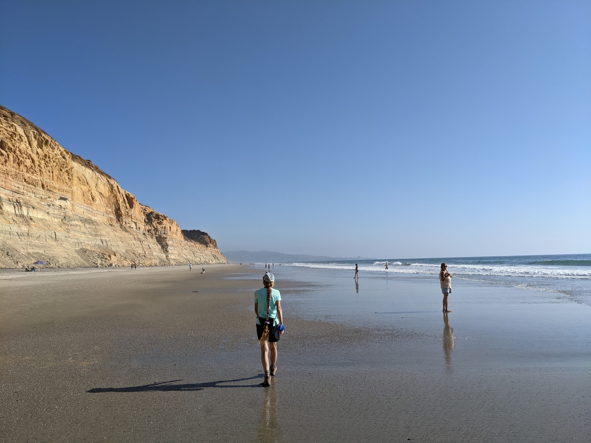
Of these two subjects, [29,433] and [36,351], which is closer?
[29,433]

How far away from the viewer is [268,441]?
318 centimetres

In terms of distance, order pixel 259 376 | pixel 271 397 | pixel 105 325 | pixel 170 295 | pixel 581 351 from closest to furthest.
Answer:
pixel 271 397 → pixel 259 376 → pixel 581 351 → pixel 105 325 → pixel 170 295

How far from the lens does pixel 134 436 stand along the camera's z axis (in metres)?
3.27

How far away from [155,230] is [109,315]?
6847 cm

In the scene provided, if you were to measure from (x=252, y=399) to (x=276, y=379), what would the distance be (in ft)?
2.60

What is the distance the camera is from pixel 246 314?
421 inches

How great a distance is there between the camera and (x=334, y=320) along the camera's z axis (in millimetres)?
9531

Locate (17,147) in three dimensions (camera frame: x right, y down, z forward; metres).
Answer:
(-28.25, -7.54, 34.72)

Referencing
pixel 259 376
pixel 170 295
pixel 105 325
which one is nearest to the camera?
pixel 259 376

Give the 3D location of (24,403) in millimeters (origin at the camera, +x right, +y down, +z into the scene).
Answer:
(-3189, 2141, 4012)

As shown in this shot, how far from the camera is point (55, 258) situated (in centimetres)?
3444

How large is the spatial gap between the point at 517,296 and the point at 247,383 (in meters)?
13.7

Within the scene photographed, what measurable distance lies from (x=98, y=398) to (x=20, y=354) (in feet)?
10.4

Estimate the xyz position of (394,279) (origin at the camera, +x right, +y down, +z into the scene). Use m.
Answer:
(7.45, 4.41, 25.78)

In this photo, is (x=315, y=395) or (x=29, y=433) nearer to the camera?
(x=29, y=433)

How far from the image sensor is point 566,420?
355cm

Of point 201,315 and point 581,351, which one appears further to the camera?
point 201,315

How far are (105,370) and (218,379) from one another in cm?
188

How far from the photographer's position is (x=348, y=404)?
13.0ft

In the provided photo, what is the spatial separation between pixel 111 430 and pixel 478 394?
4.18m

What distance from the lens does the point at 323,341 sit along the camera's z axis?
714cm

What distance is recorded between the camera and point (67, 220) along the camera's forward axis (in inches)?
1567
